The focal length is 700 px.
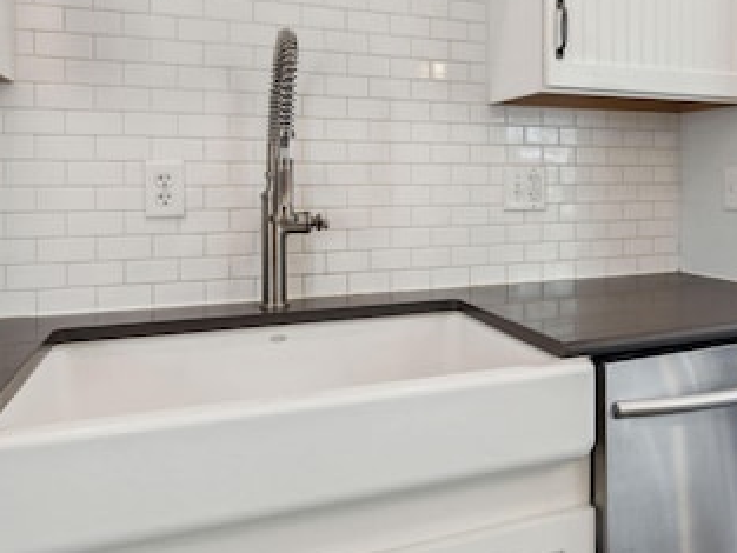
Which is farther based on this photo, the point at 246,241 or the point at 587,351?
the point at 246,241

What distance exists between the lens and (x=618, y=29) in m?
1.52

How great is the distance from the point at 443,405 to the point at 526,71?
2.89 feet

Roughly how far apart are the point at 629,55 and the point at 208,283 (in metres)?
1.11

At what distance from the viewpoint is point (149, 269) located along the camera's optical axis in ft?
5.48

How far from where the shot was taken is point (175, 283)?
5.54 ft

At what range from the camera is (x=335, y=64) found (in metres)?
1.72

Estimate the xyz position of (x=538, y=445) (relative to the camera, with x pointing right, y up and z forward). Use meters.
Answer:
(0.28, -0.27, 1.13)

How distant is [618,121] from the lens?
1.92 m

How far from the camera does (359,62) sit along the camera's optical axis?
173cm

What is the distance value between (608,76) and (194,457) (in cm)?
115

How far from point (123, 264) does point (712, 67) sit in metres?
1.46

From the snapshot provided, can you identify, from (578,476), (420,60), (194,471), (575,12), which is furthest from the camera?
(420,60)

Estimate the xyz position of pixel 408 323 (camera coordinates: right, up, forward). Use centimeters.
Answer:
(10, -11, 165)

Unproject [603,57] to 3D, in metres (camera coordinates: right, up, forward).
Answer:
(0.54, 0.51, 1.51)

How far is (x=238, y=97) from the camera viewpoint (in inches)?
66.0

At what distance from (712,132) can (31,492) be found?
5.76 feet

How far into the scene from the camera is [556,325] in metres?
1.29

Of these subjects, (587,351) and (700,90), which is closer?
(587,351)

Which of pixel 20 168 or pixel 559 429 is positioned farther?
pixel 20 168

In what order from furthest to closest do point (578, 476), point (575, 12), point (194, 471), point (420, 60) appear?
point (420, 60) → point (575, 12) → point (578, 476) → point (194, 471)

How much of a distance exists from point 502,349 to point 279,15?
3.08ft

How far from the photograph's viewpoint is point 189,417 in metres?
0.99
